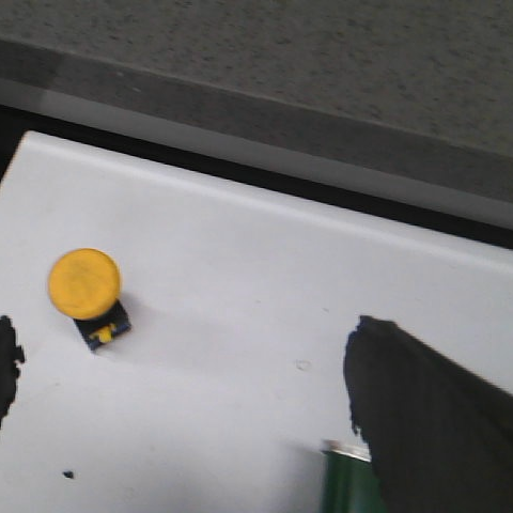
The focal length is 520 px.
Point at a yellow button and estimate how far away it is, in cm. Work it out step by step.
Position in the image: (84, 277)
Edges: (48, 283), (120, 283)
Apparent span = 120 - 48 = 72 px
Real span ~ 3.7 cm
Depth = focal length * real span / apparent span = 520 * 3.7 / 72 = 26.7 cm
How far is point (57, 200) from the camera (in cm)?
37.6
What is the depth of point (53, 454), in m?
0.30
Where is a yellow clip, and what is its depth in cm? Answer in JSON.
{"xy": [104, 336], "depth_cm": 29.6}
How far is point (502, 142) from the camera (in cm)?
28.6
